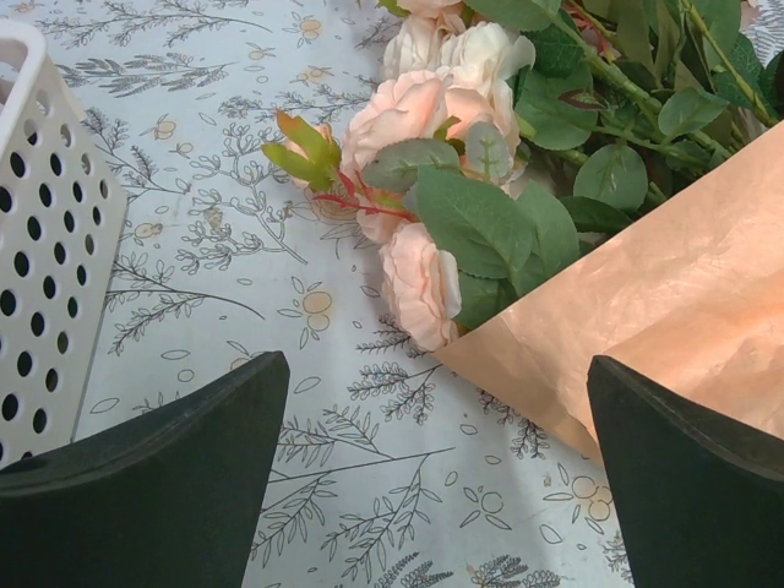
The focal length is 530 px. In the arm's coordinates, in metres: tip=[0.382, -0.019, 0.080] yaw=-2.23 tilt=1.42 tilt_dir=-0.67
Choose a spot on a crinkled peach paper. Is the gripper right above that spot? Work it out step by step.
Crinkled peach paper: at (772, 294)
Spot straight below the gripper: (431, 441)
Gap right in the picture ≈ 0.113 m
Gap up in the picture ≈ 0.033 m
Picture right, in the arm's axes = (cos(yaw), sin(yaw)) = (cos(-2.23), sin(-2.23)) = (-0.612, -0.790)
Picture up, in the arm's axes = (-sin(yaw), cos(yaw)) = (0.790, -0.612)
Move = gap right * picture right + gap up * picture up = 0.113 * (-0.612, -0.790) + 0.033 * (0.790, -0.612) = (-0.043, -0.109) m
Goal = tip + move = (0.382, -0.019) + (-0.043, -0.109) = (0.339, -0.128) m
Distance to move = sqrt((-0.043)^2 + (-0.109)^2) = 0.117 m
Lined up (within 0.02 m)? 0.117 >= 0.02, so no
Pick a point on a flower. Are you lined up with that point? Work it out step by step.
Flower: at (422, 278)
Spot straight below the gripper: (431, 441)
Gap right in the picture ≈ -0.006 m
Gap up in the picture ≈ 0.050 m
Picture right, in the arm's axes = (cos(yaw), sin(yaw)) = (cos(-2.23), sin(-2.23)) = (-0.612, -0.790)
Picture up, in the arm's axes = (-sin(yaw), cos(yaw)) = (0.790, -0.612)
Move = gap right * picture right + gap up * picture up = -0.006 * (-0.612, -0.790) + 0.050 * (0.790, -0.612) = (0.043, -0.026) m
Goal = tip + move = (0.382, -0.019) + (0.043, -0.026) = (0.425, -0.045) m
Distance to move = sqrt(0.043^2 + (-0.026)^2) = 0.050 m
Lined up (within 0.02 m)? 0.050 >= 0.02, so no
